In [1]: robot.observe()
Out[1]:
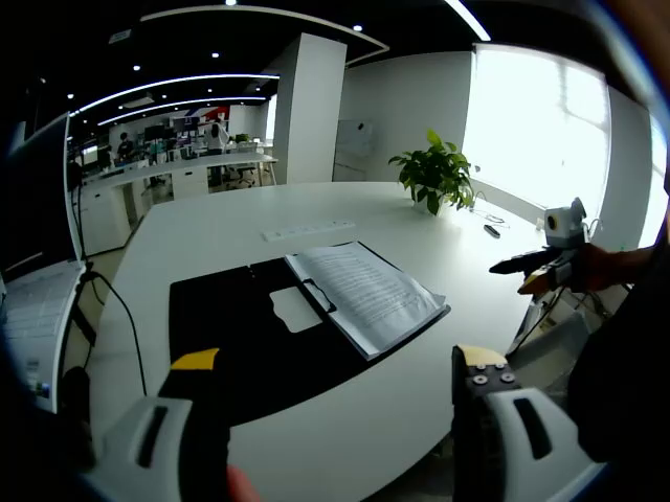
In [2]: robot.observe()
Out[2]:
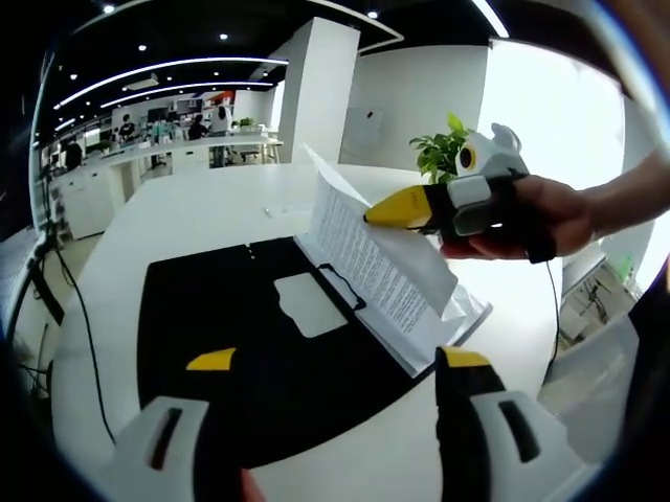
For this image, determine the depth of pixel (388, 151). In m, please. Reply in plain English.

Seen from the camera, pixel (388, 151) lies at a depth of 2.929 m.

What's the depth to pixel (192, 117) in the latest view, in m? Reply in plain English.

The distance from the camera to pixel (192, 117) in the latest view is 3.266 m.

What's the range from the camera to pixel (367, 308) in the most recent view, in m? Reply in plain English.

The estimated depth of pixel (367, 308) in the most recent view from the camera is 0.267 m.

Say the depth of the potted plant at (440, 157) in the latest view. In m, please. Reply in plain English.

The camera sees the potted plant at (440, 157) in the latest view at a depth of 0.747 m.

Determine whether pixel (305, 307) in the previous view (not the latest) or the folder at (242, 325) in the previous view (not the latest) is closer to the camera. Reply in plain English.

Of pixel (305, 307) in the previous view (not the latest) and the folder at (242, 325) in the previous view (not the latest), nearest the camera position is the folder at (242, 325) in the previous view (not the latest).

